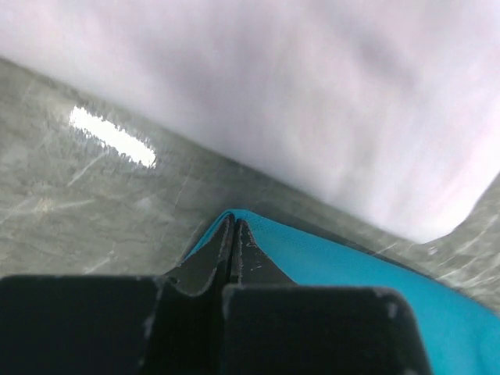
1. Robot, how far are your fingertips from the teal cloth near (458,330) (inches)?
9.2
